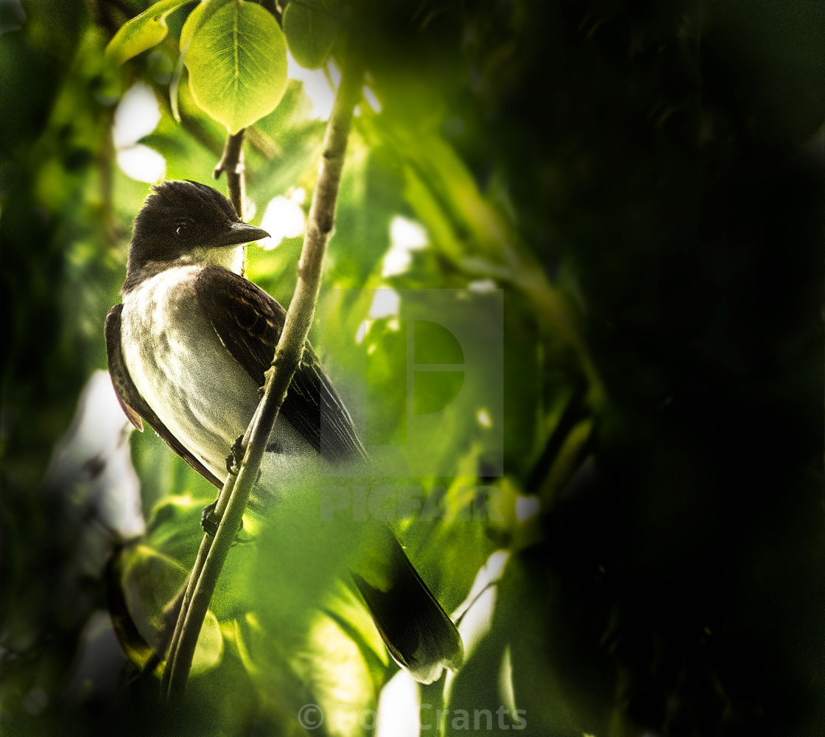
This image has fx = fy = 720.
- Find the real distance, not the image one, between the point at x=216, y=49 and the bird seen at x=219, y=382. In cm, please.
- Looks like 11.5 cm.
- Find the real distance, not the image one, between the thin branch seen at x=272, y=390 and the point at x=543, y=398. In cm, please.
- Looks like 9.1 cm.
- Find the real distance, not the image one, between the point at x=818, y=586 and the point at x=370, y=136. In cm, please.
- Looks like 21.6 cm.
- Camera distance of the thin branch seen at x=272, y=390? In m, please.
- It's about 0.233 m away.
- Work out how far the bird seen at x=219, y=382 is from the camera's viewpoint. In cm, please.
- Depth: 24.6 cm.
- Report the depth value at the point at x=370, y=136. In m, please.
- Roughly 0.244 m from the viewpoint.
